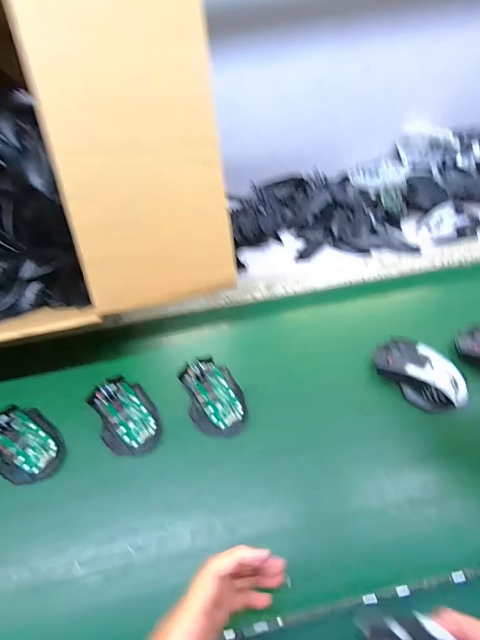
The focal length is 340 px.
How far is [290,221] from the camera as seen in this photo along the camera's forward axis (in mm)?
676

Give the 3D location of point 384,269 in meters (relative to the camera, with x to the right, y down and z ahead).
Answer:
(0.247, -0.085, 0.605)

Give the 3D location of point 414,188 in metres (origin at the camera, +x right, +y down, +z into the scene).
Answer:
(0.333, -0.250, 0.686)

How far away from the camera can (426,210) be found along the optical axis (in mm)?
672

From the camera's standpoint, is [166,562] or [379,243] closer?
[166,562]

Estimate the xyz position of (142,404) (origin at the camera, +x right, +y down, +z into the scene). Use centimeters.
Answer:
(-13.1, 11.4, 44.8)

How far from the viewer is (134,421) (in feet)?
1.401

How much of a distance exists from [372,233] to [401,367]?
0.975ft

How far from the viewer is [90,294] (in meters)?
0.395

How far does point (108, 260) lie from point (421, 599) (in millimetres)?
481

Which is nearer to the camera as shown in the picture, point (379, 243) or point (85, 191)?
point (85, 191)

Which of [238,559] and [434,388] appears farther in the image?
[434,388]

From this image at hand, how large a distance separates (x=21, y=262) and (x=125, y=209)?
197mm

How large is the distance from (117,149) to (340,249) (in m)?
0.408

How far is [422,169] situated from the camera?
73.1cm

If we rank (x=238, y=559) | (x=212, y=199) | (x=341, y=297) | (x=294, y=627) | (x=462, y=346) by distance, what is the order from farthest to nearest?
1. (x=341, y=297)
2. (x=462, y=346)
3. (x=212, y=199)
4. (x=294, y=627)
5. (x=238, y=559)

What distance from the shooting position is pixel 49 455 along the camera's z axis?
40.5 cm

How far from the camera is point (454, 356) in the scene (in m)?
0.495

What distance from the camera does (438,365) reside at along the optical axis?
0.444 m

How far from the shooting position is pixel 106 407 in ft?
1.432

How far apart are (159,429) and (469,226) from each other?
62.3 cm

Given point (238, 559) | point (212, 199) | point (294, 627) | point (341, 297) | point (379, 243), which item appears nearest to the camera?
point (238, 559)
